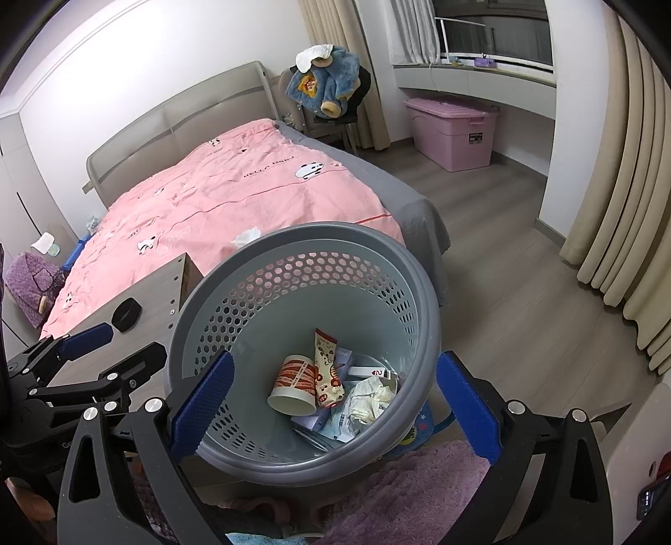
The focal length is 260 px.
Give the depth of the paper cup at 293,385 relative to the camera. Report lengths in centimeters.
approx. 33.8 cm

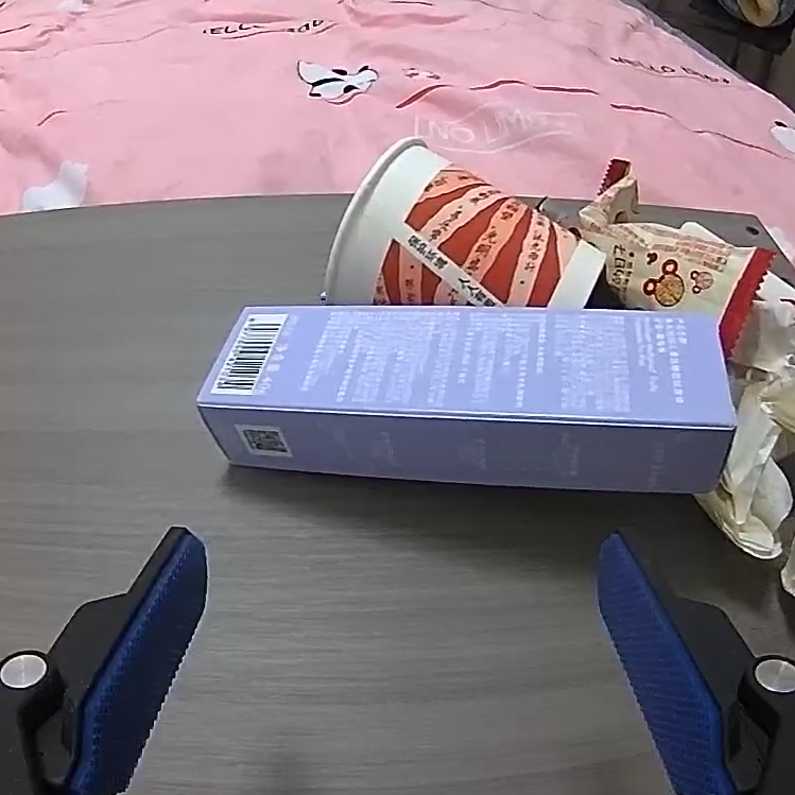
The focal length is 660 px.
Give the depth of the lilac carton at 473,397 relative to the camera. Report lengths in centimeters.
approx. 16.9 cm

